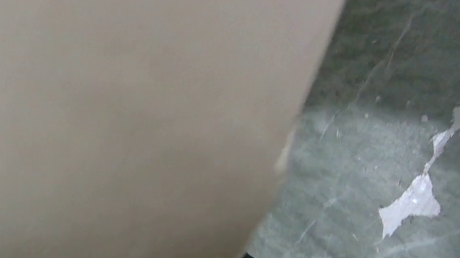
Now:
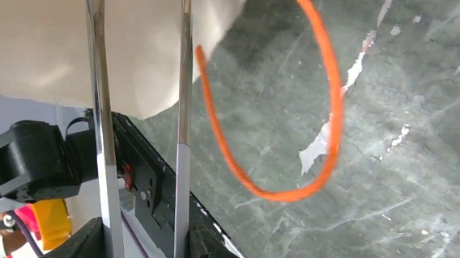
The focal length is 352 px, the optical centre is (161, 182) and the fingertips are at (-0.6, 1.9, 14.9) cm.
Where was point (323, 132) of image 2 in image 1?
[414, 187]
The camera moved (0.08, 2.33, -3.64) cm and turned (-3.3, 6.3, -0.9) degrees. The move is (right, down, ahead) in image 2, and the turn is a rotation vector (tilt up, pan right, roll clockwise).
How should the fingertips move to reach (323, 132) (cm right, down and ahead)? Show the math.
Same point in image 1: (414, 187)
Lens distortion: small
Without the rotation = (414, 187) rotated by (3.3, -6.3, 0.9) degrees = (360, 170)
Disparity in y = 170 − 132 = 38 px
Pixels from centre = 170 − 182 = -12 px
Depth = (focal length × move down − pixels from centre × move ahead) ÷ disparity = (352 × 2.33 − (-12) × (-3.64)) ÷ 38 = (820.16 − 43.68) ÷ 38 = 776.48 ÷ 38 = 20.4 cm
Right of the camera = (x − centre x) × depth ÷ focal length = (323 − 161) × 20.4 ÷ 352 = 9.4 cm
Down from the camera = (y − centre y) × depth ÷ focal length = (132 − 182) × 20.4 ÷ 352 = -2.9 cm
Offset = (right, down, depth) − fingertips = (9.4, -2.9, 20.4) − (-0.6, 1.9, 14.9) = (10.0, -4.8, 5.5) cm
If I closed now, would that point be between the fingertips? no
